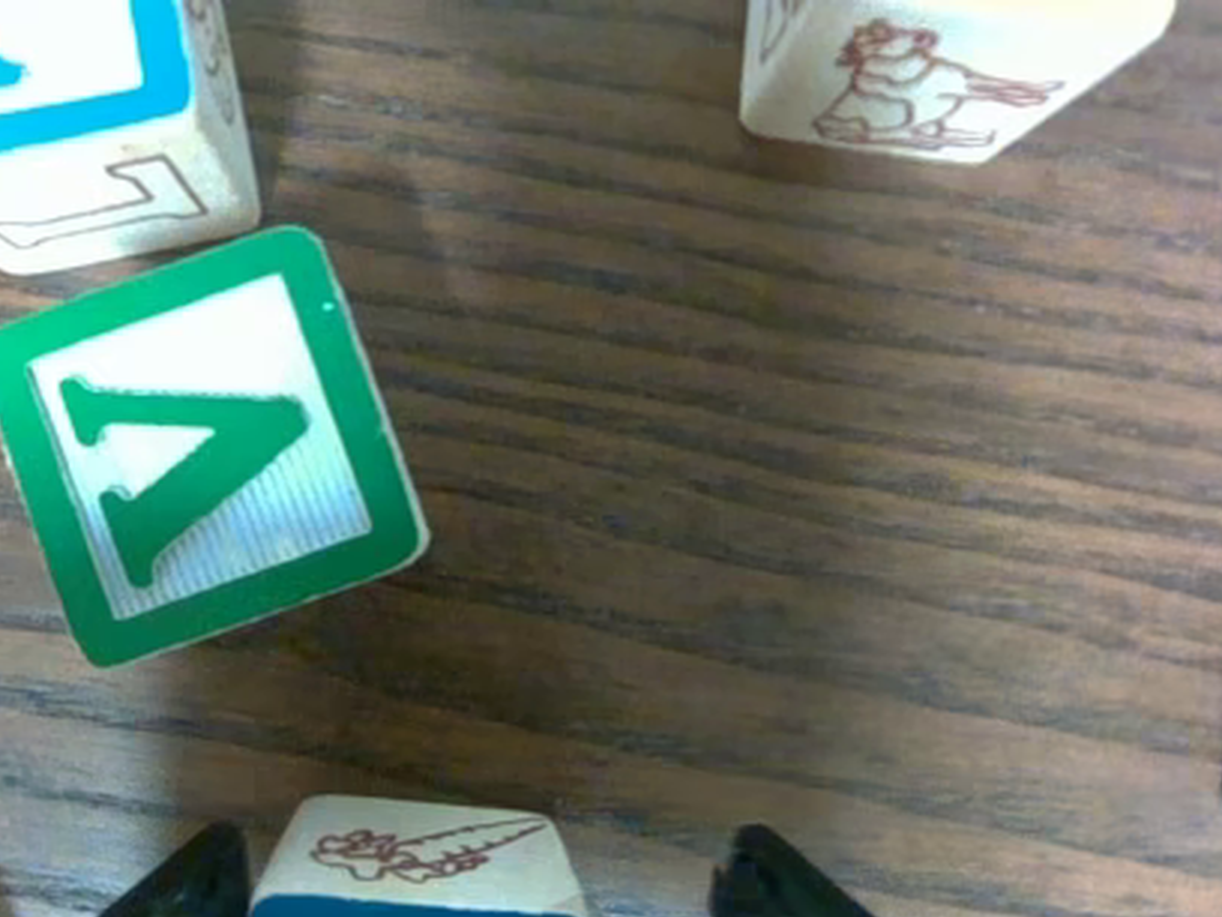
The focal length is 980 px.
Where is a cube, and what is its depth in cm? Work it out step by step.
Pixel: (181, 391)
Edge pixels: (29, 509), (373, 385)
Size in pixels = sqrt((373 - 29)**2 + (509 - 385)**2) = 366 px
Real size ~ 3.0 cm
Depth = focal length * real size / size in pixels = 980 * 3.0 / 366 = 8.0 cm
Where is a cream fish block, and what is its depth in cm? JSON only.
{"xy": [926, 79], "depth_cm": 9.3}
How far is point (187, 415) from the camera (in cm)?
7.9
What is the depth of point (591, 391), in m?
0.111
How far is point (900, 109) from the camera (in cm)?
10.0
